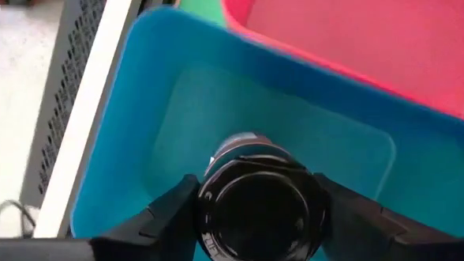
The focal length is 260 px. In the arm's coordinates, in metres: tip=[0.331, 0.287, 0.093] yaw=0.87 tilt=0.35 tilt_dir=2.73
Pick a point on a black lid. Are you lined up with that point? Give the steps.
Black lid: at (256, 213)
Where the gripper would land: (254, 188)
Gap right in the picture: about 0.002 m
Gap up in the picture: about -0.001 m
Picture right, in the arm's axes = (cos(yaw), sin(yaw)) = (cos(0.87), sin(0.87)) = (0.645, 0.764)
Picture up, in the arm's axes = (-sin(yaw), cos(yaw)) = (-0.764, 0.645)
Move = gap right * picture right + gap up * picture up = 0.002 * (0.645, 0.764) + (-0.001) * (-0.764, 0.645) = (0.002, 0.001) m
Target = tip + move = (0.331, 0.287) + (0.002, 0.001) = (0.333, 0.288) m
Distance to move = sqrt(0.002^2 + 0.001^2) = 0.002 m
Lined up (within 0.02 m)? 0.002 < 0.02, so yes
